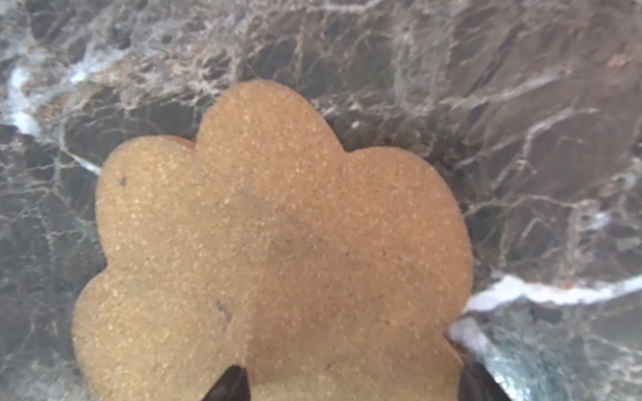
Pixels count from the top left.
**Guess how far the tan flower-shaped coaster seen at (275, 237) is from the lens.
a. 0.21 metres
b. 0.10 metres**
b. 0.10 metres

**what's the real distance the tan flower-shaped coaster seen at (275, 237) to the spot at pixel (474, 60)
a. 0.07 metres
b. 0.10 metres**
a. 0.07 metres

**How far does the camera sit from the spot at pixel (381, 221)?
a. 0.19 metres
b. 0.10 metres**
b. 0.10 metres

**Distance of the spot at pixel (593, 173) from the lens?
a. 0.09 metres
b. 0.16 metres**
a. 0.09 metres

**What is the distance between the camera and the spot at pixel (115, 69)?
a. 0.11 metres
b. 0.04 metres
c. 0.06 metres**
a. 0.11 metres

**How much distance lies between the spot at pixel (381, 221) and the spot at pixel (593, 173), point to point?
a. 0.06 metres
b. 0.04 metres
c. 0.02 metres
d. 0.03 metres**
a. 0.06 metres

**Is it the case that the spot at pixel (11, 63) lies farther from the camera than the spot at pixel (474, 60)?
a. Yes
b. No**
a. Yes

